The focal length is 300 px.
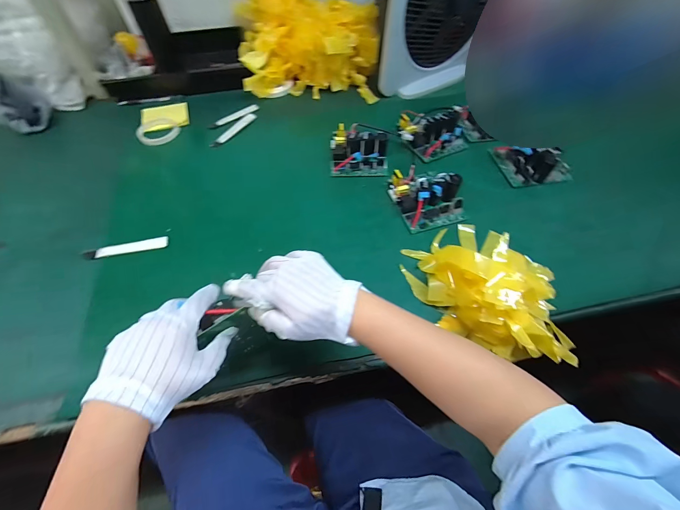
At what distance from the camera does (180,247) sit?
1.781 feet

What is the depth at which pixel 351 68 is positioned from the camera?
2.650ft

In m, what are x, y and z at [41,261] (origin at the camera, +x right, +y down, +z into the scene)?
(-0.535, 0.012, 0.531)

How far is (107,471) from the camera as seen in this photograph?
0.23m

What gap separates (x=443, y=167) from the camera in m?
0.67

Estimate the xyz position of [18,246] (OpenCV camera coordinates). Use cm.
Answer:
(-59.6, -1.6, 54.9)

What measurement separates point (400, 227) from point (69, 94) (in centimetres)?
90.5

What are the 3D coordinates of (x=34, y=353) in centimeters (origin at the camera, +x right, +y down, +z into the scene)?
(-45.9, 14.8, 44.6)

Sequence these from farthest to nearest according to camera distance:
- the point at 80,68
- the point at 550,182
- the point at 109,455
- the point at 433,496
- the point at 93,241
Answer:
the point at 80,68, the point at 550,182, the point at 93,241, the point at 433,496, the point at 109,455

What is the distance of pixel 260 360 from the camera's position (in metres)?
0.43

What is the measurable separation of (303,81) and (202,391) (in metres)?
0.78

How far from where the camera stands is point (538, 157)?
0.61m

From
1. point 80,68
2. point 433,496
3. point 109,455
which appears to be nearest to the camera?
point 109,455

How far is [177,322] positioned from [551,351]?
1.587ft

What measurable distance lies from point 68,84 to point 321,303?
949 millimetres

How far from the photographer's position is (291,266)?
1.088ft

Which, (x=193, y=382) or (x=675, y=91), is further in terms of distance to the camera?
(x=675, y=91)

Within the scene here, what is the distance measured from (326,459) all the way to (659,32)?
4.533ft

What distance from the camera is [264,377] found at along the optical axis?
0.43 metres

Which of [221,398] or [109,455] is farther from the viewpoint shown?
[221,398]

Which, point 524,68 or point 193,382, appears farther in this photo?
point 524,68

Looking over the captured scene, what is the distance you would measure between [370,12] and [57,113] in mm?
829

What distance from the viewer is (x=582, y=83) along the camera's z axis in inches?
43.32
